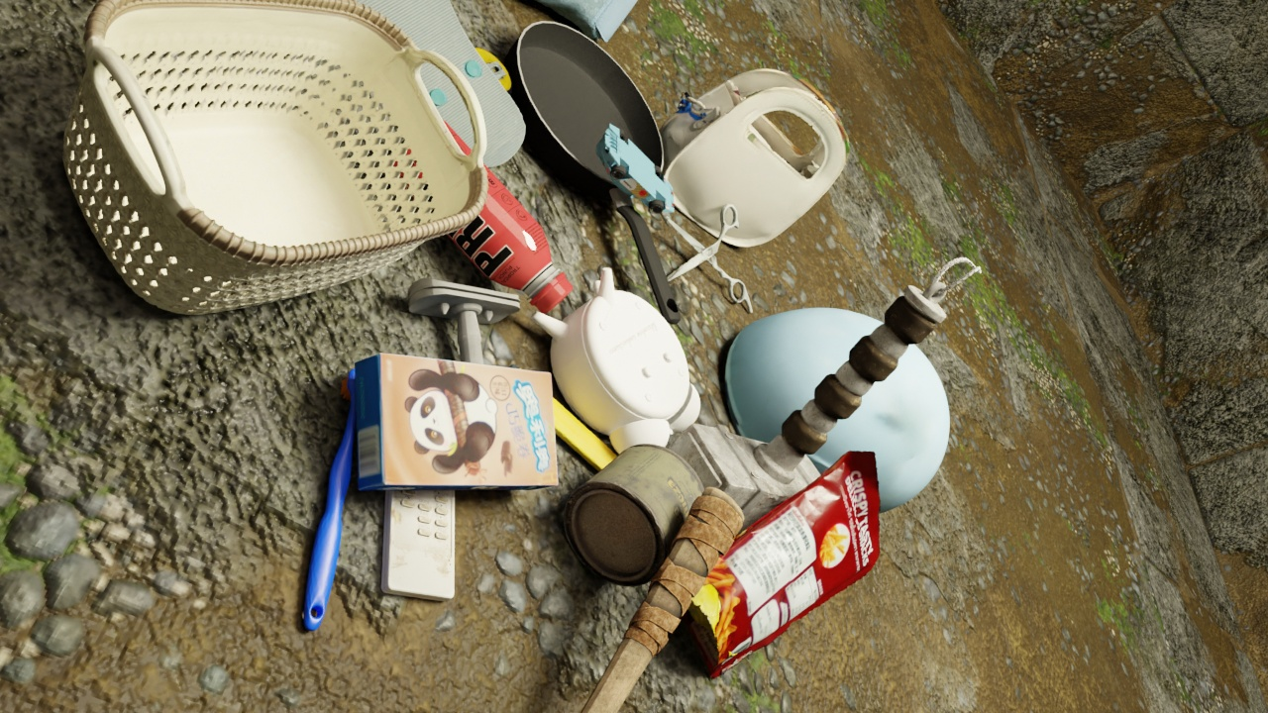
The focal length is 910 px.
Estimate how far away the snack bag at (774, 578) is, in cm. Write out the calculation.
Opposite edges: (694, 632), (878, 492)
Physical span: about 19.6 cm
Span in pixels = sqrt((878 - 694)^2 + (632 - 492)^2) = 231 px
Depth = focal length * physical span / span in pixels = 910 * 19.6 / 231 = 77.2 cm
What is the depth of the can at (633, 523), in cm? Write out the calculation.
Opposite edges: (666, 447), (595, 572)
Physical span: about 11.3 cm
Span in pixels = sqrt((666 - 595)^2 + (572 - 447)^2) = 144 px
Depth = focal length * physical span / span in pixels = 910 * 11.3 / 144 = 71.4 cm
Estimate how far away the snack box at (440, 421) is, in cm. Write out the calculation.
Opposite edges: (353, 420), (553, 416)
Physical span: about 14.1 cm
Span in pixels = sqrt((553 - 353)^2 + (420 - 416)^2) = 200 px
Depth = focal length * physical span / span in pixels = 910 * 14.1 / 200 = 64.2 cm
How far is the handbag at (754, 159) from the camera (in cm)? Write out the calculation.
Opposite edges: (664, 159), (846, 157)
Physical span: about 20.9 cm
Span in pixels = sqrt((846 - 664)^2 + (159 - 157)^2) = 182 px
Depth = focal length * physical span / span in pixels = 910 * 20.9 / 182 = 104.5 cm
